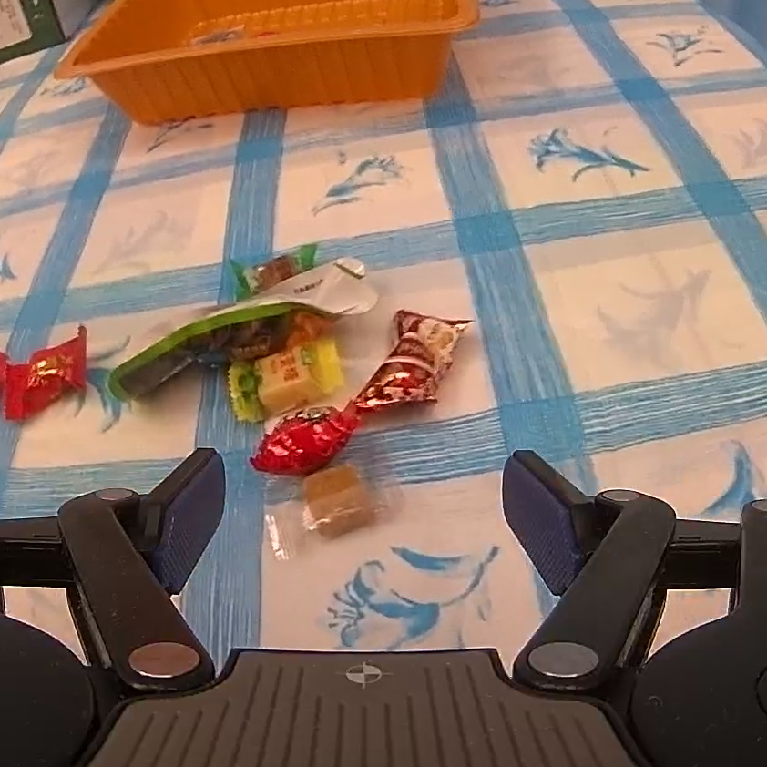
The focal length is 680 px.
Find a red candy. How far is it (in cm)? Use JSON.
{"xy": [301, 441], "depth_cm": 23.0}
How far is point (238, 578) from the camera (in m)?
0.215
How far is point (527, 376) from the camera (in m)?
0.253
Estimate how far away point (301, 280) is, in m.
0.280
